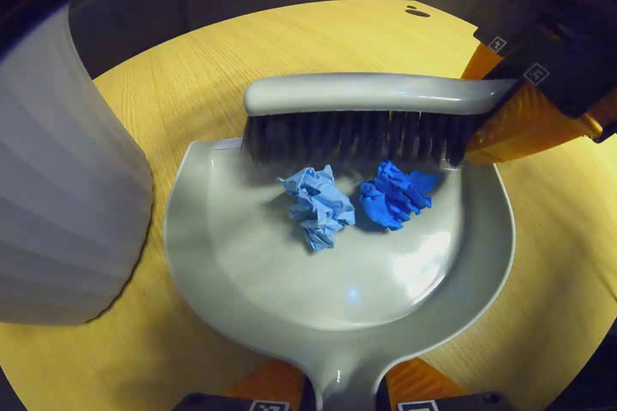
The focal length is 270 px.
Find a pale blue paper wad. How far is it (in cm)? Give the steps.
Location: (317, 206)
Edges: (293, 220), (342, 192)
Size in pixels = sqrt((342 - 293)^2 + (220 - 192)^2) = 56 px
Physical size ≈ 3.0 cm
Distance = focal length * physical size / size in pixels = 270 * 3.0 / 56 = 14.5 cm
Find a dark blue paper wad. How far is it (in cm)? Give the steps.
Location: (393, 193)
Edges: (360, 188), (430, 206)
Size in pixels = sqrt((430 - 360)^2 + (206 - 188)^2) = 72 px
Physical size ≈ 3.9 cm
Distance = focal length * physical size / size in pixels = 270 * 3.9 / 72 = 14.6 cm
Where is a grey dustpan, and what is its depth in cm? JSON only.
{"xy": [274, 275], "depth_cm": 14.7}
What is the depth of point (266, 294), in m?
0.144
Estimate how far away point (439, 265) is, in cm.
15.2
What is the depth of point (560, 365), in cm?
15.5
